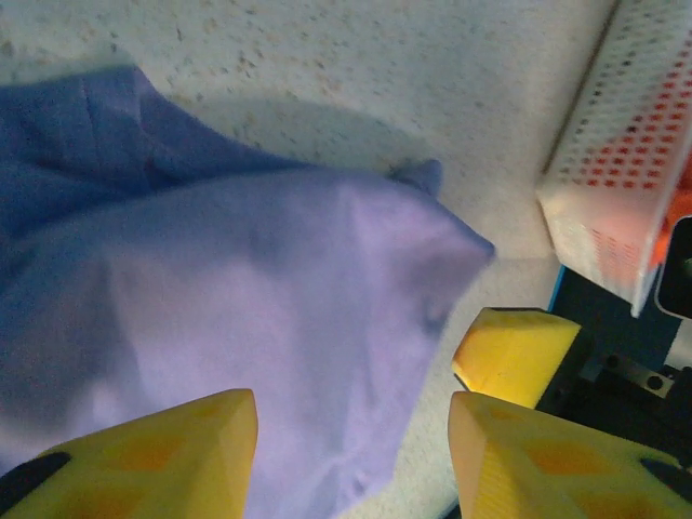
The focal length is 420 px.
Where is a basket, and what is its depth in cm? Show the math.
Pixel: (607, 188)
Edge pixels: (565, 131), (684, 164)
Apparent size = sqrt((684 - 565)**2 + (164 - 131)**2) = 123 px
Real size ~ 10.8 cm
Distance from the camera = focal length * real size / apparent size = 420 * 10.8 / 123 = 36.9 cm
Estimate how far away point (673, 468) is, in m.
0.061
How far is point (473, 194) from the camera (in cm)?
30.0
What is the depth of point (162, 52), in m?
0.118
